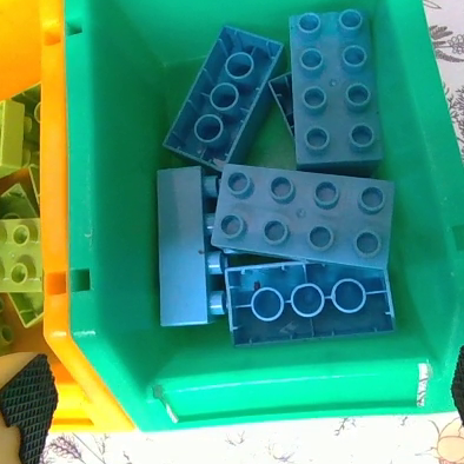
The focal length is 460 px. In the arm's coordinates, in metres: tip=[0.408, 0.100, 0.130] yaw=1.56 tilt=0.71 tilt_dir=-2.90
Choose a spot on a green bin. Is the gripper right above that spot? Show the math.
Green bin: pixel (280, 399)
Where the gripper would land: (297, 343)
Error right in the picture: about -0.006 m
Error up in the picture: about -0.019 m
Picture right, in the arm's axes = (cos(yaw), sin(yaw)) = (cos(1.56), sin(1.56)) = (0.011, 1.000)
Picture up, in the arm's axes = (-sin(yaw), cos(yaw)) = (-1.000, 0.011)
Move = error right * picture right + error up * picture up = -0.006 * (0.011, 1.000) + (-0.019) * (-1.000, 0.011) = (0.019, -0.006) m
New position = tip + move = (0.408, 0.100) + (0.019, -0.006) = (0.427, 0.094) m
Length of the move = sqrt(0.019^2 + (-0.006)^2) = 0.01992 m
Lined up (within 0.02 m)? 0.01992 < 0.02, so yes
